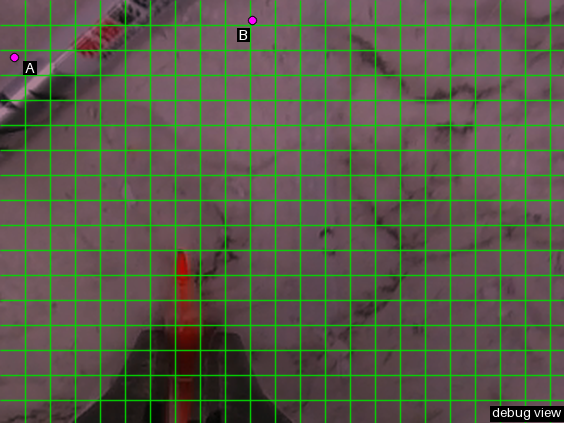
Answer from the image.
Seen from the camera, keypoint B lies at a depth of 13.1 cm.
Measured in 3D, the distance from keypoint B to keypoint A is 4.4 cm.
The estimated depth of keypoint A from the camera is 13.1 cm.
